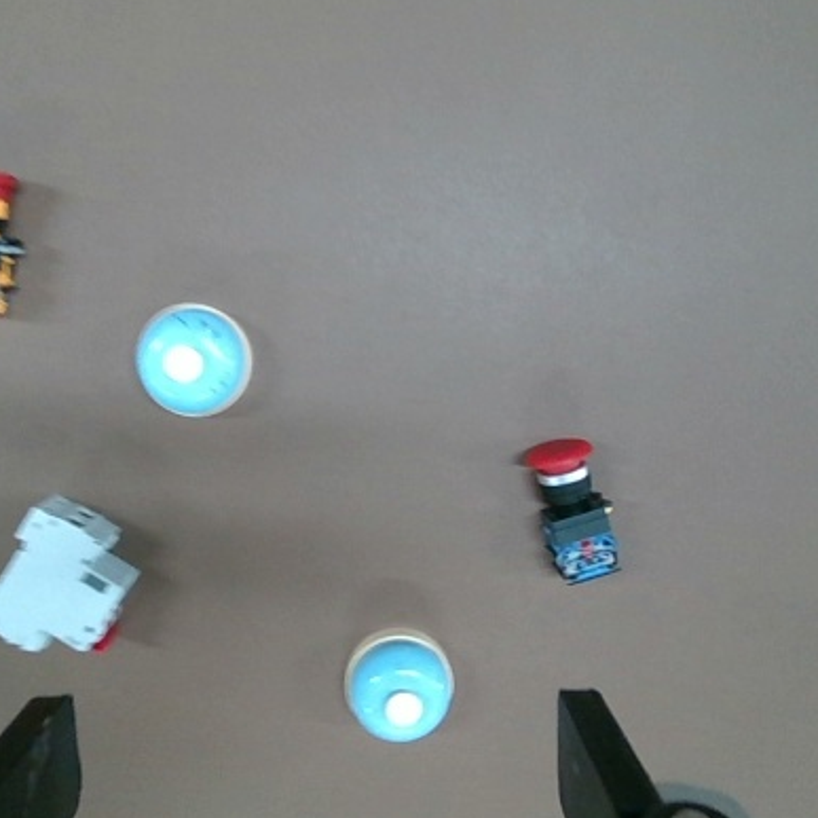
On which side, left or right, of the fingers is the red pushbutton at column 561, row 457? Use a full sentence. To center on the red pushbutton at column 561, row 457, the arm must translate right.
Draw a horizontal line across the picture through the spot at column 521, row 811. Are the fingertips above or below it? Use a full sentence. In the picture, the fingertips are above the spot at column 521, row 811.
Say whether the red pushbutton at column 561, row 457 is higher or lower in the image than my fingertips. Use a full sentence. The red pushbutton at column 561, row 457 is higher in the image.
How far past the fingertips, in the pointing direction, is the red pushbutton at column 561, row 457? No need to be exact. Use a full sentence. The red pushbutton at column 561, row 457 lies ahead of the gripper tips, along the gripper axis, by 0.29 m.
